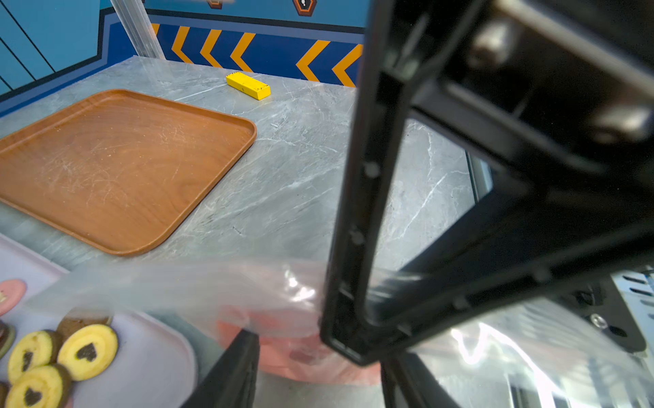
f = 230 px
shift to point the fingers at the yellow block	Left: 14.4 cm, up: 8.1 cm.
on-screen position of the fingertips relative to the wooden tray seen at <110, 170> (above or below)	Below.
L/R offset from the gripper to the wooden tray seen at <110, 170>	Left: 25.6 cm.
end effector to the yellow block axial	39.7 cm.
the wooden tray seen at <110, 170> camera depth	28.0 cm.
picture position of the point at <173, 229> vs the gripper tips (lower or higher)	Higher.
